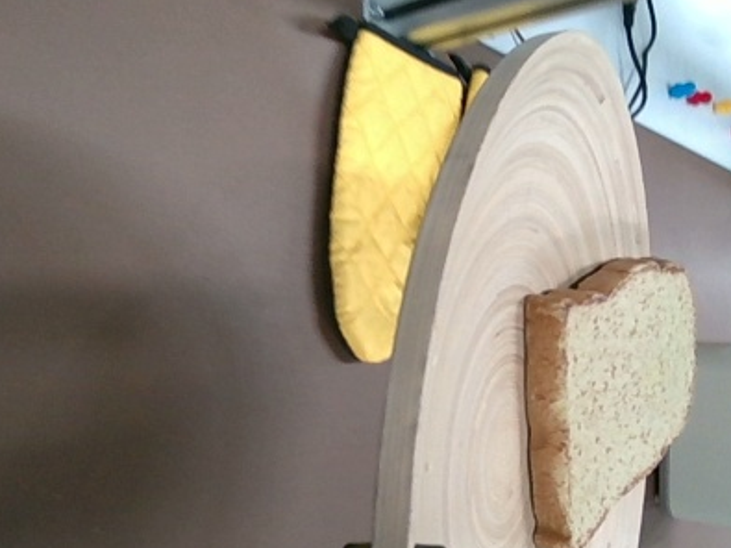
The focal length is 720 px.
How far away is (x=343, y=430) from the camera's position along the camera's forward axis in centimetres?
50.7

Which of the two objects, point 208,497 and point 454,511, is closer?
point 454,511

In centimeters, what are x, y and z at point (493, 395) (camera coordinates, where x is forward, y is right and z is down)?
(24.1, 4.4, 4.2)

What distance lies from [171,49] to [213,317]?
15.2cm

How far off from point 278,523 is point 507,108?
13.51 inches

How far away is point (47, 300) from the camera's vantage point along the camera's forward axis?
36.5cm

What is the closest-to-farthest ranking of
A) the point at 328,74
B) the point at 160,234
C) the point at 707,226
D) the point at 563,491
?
the point at 563,491 < the point at 160,234 < the point at 328,74 < the point at 707,226

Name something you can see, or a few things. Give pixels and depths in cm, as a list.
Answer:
- plate (496, 260): 23.4 cm
- toast (619, 389): 29.0 cm

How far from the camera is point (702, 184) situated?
1.110 meters

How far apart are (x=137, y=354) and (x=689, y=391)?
29.6 centimetres

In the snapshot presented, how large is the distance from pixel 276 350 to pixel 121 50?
0.628 feet

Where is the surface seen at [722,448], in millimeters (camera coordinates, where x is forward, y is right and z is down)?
(878, 466, 227)

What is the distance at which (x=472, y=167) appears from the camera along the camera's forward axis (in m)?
0.174

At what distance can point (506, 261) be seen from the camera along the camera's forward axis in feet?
0.791

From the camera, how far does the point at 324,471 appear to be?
492 millimetres

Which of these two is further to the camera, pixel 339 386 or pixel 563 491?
pixel 339 386

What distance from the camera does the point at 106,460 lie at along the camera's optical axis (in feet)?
1.249

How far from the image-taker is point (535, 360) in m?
0.261
